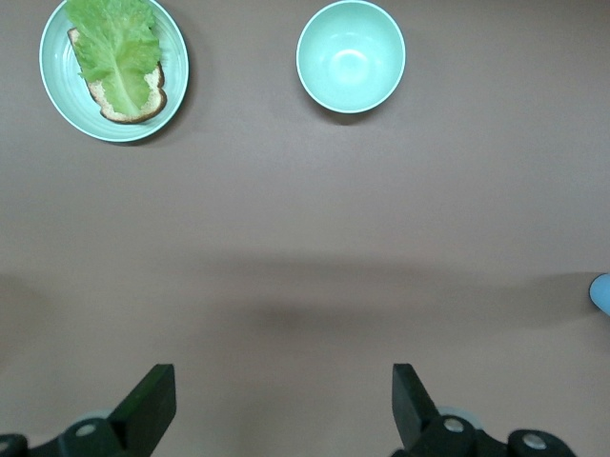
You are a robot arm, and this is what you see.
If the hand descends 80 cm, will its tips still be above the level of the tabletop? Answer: no
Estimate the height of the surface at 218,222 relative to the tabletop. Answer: Its height is 0.0 cm.
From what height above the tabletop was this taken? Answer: The camera is at 53.8 cm.
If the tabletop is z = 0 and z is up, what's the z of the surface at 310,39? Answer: Its height is 3.7 cm.
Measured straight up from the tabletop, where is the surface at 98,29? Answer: Its height is 3.2 cm.
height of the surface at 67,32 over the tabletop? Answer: It's 1.6 cm up.
